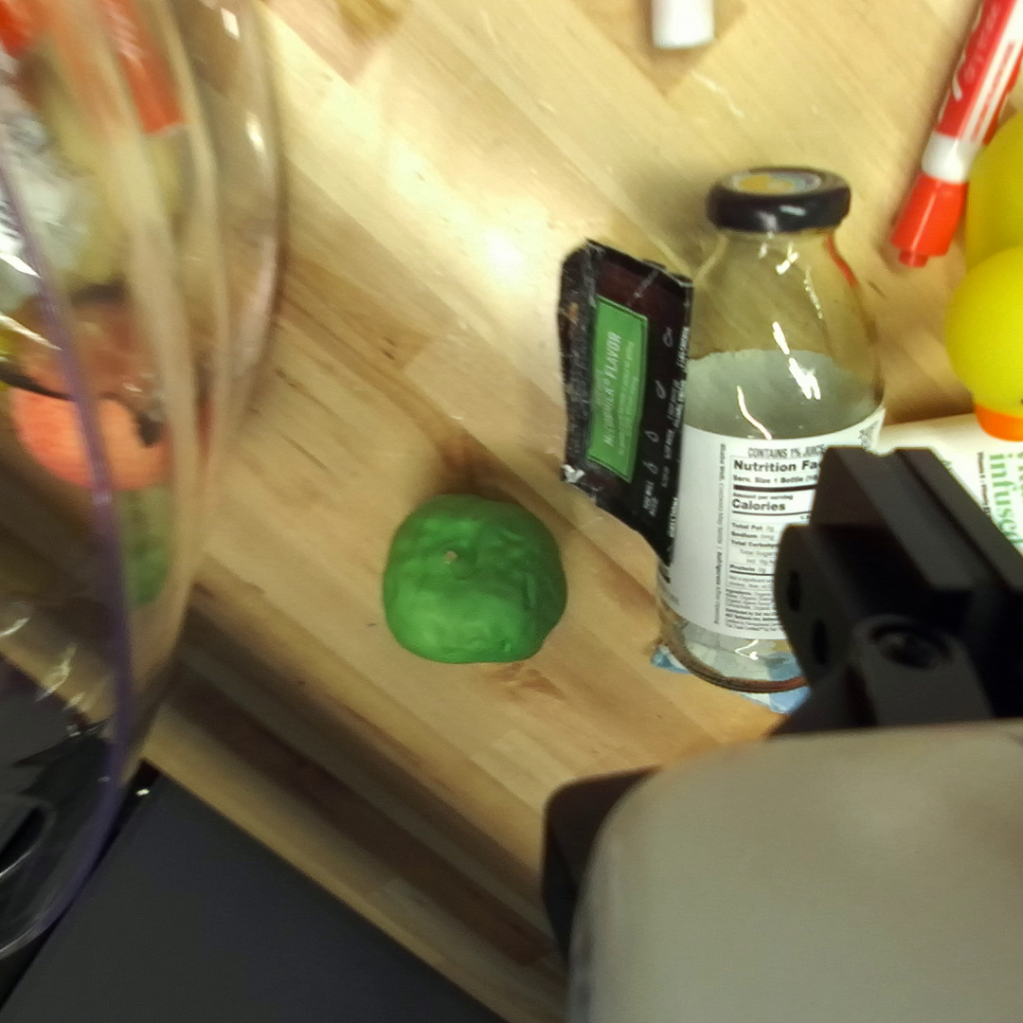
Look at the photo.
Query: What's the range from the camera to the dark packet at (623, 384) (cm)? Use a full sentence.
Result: The dark packet at (623, 384) is at a depth of 33.7 cm.
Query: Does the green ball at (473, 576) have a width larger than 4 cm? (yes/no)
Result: yes
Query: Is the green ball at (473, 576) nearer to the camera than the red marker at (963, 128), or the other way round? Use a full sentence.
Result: Looking at the red marker at (963, 128) and the green ball at (473, 576), what sits nearer the lens is the red marker.
